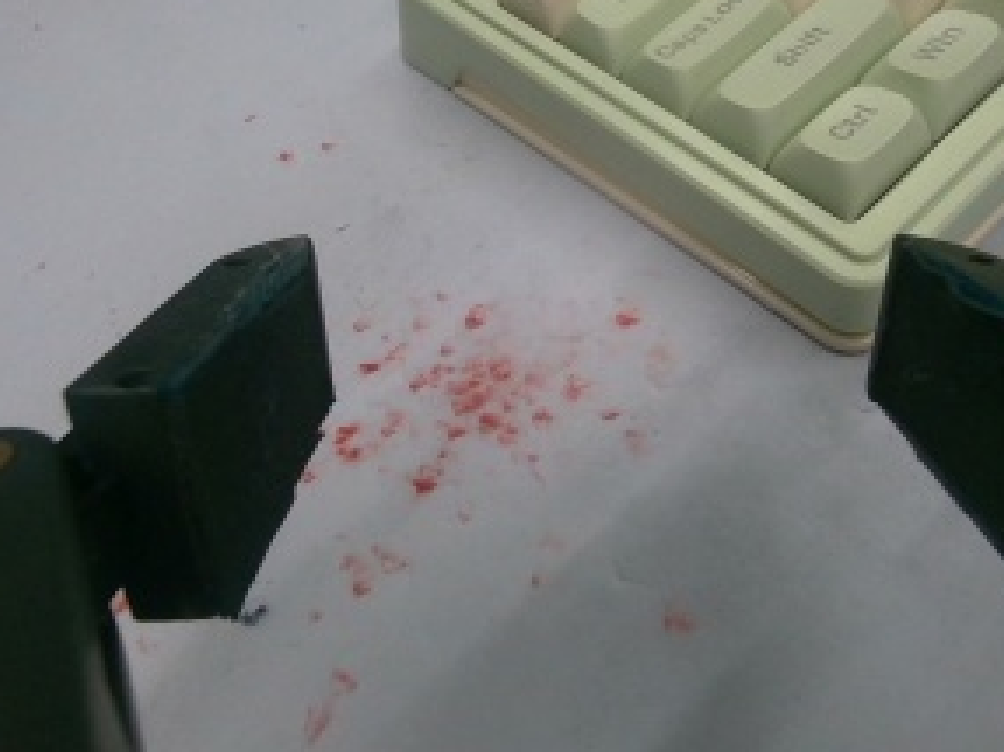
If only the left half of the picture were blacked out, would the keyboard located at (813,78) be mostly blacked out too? No
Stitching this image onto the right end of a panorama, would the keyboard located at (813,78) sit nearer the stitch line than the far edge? No
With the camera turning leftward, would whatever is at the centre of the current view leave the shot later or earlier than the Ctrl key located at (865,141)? Later
